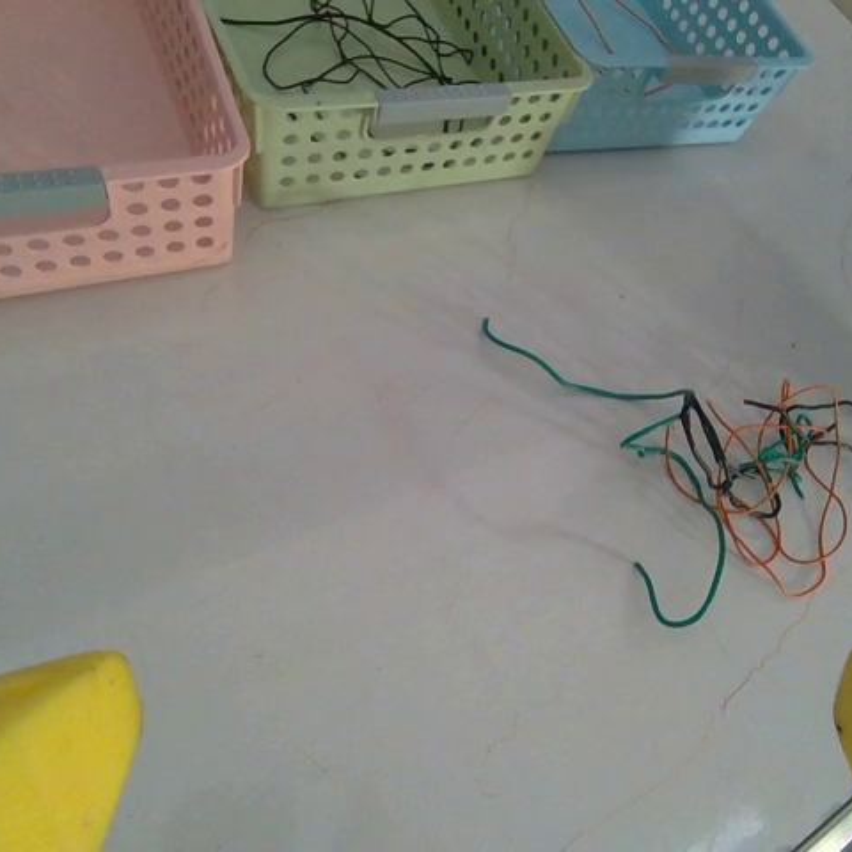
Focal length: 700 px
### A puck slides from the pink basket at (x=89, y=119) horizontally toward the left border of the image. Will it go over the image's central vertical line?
No

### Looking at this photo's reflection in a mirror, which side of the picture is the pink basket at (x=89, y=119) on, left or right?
Right

